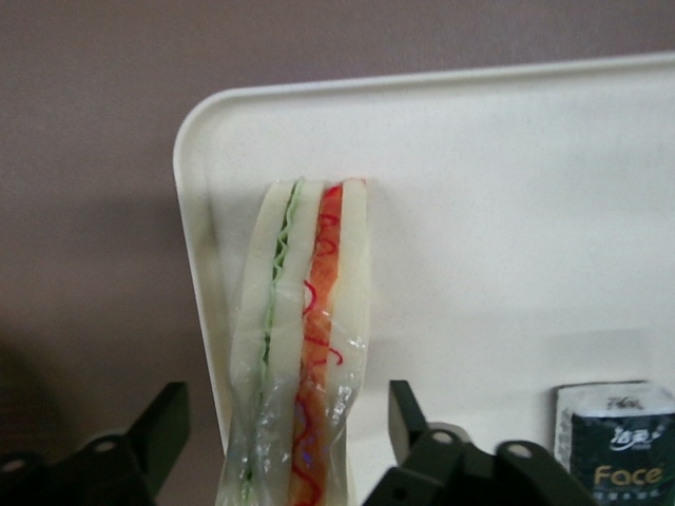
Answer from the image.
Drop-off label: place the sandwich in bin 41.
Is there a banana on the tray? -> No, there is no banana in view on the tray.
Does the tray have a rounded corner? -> Yes, it does.
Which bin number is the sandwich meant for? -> The sandwich is meant for bin 41.
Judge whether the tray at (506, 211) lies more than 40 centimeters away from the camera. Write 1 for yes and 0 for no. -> 0
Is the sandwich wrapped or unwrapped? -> Wrapped in clear plastic.
